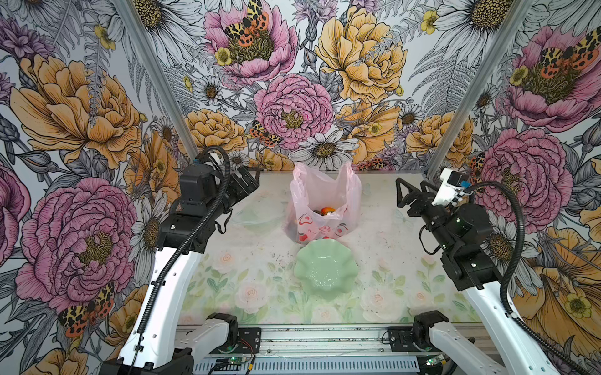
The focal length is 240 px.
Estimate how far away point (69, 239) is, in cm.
56.7
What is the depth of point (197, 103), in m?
0.998
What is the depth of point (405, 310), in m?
0.819
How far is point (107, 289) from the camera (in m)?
0.671
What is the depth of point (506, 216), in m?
0.812
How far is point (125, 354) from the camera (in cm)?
36.3
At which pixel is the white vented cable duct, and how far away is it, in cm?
(200, 364), 71.4 cm
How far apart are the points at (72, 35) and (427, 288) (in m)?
1.274
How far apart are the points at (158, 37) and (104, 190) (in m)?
0.550
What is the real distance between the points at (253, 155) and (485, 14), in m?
1.033
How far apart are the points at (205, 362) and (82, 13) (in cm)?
101.1
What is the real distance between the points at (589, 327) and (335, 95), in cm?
100.5
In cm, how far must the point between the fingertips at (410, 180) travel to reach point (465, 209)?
19.5
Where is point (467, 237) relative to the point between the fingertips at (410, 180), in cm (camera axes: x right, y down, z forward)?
3.5, 12.5, -18.4
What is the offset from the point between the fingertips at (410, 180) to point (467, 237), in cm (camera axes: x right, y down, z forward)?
3.4, 12.6, -18.4
